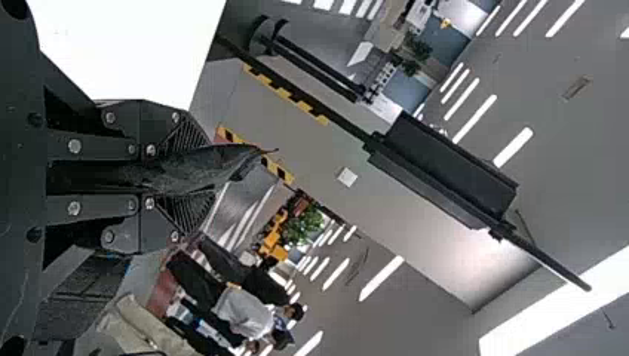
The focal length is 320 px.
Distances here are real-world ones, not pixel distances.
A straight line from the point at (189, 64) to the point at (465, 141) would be 573 centimetres long.
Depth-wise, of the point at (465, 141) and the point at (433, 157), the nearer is the point at (433, 157).
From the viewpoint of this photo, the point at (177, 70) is 52 centimetres away.
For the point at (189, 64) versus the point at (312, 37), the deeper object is the point at (312, 37).
